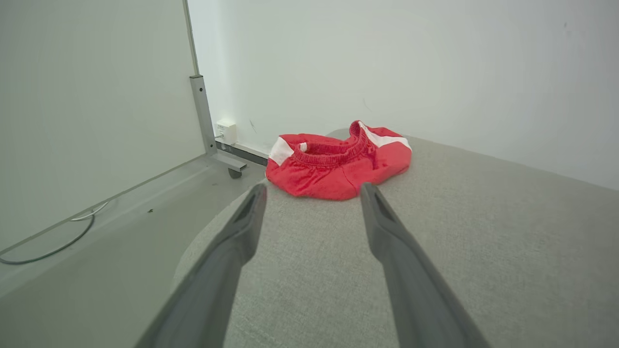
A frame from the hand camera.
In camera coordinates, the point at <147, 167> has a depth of 78 cm.
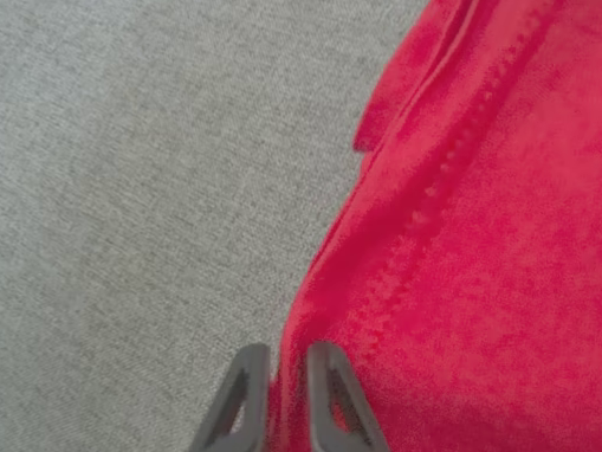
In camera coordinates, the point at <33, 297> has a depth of 17 cm.
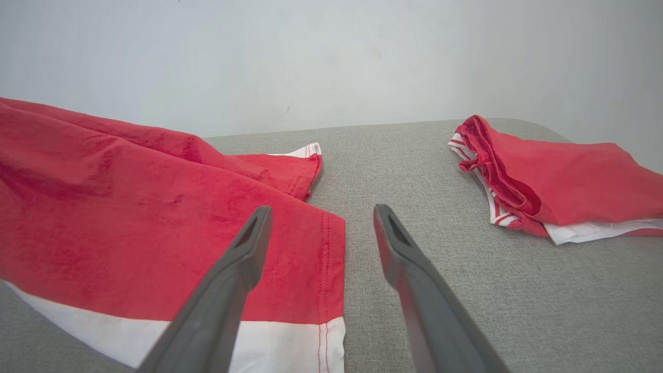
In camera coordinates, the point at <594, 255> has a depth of 19 cm.
